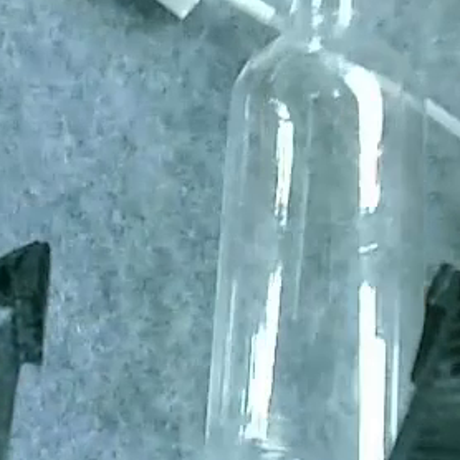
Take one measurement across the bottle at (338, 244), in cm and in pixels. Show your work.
Physical span ≈ 4.7 cm
Edge pixels: (221, 236), (419, 250)
Apparent span = √((419 - 221)² + (250 - 236)²) = 198 px
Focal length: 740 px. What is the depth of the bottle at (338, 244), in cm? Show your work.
Depth = focal length · physical span / apparent span = 740 · 4.7 / 198 = 17.6 cm
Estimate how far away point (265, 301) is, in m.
0.176
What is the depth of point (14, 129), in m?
0.184
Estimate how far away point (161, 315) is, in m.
0.176
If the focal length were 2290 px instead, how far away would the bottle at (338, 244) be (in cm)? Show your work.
Depth = focal length · physical span / apparent span = 2290 · 4.7 / 198 = 54.4 cm
